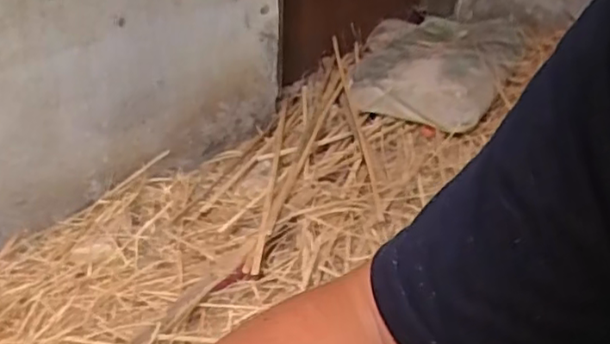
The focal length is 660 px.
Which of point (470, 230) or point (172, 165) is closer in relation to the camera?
point (470, 230)

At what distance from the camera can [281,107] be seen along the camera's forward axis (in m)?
1.443

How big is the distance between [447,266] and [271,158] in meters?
1.047

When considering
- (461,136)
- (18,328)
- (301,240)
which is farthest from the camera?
(461,136)

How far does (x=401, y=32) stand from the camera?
67.12 inches

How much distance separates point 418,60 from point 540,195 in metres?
1.321

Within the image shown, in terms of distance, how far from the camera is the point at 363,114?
4.787 feet

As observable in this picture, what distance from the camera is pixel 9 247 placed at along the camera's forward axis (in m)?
1.026

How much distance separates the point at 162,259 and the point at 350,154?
45.5cm

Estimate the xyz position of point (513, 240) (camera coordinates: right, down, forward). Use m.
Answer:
(0.086, 0.028, 0.270)

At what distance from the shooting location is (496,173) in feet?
0.929

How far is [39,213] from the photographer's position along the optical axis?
3.541ft

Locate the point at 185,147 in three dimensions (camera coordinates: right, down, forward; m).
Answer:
(-0.227, -0.046, 1.262)

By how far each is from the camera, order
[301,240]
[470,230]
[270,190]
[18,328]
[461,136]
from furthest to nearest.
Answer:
1. [461,136]
2. [270,190]
3. [301,240]
4. [18,328]
5. [470,230]

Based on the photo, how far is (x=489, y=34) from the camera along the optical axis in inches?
67.24

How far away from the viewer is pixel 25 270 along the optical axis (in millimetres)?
1020

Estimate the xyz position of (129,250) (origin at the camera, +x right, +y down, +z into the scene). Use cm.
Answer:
(-28.2, 12.6, 106.9)

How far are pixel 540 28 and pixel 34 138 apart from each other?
4.444 feet

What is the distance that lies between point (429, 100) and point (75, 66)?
0.728 meters

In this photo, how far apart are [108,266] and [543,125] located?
0.888 meters

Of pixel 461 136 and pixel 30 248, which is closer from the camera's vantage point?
pixel 30 248

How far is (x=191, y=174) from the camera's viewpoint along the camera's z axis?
1272 millimetres

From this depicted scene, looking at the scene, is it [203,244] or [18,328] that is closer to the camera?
[18,328]
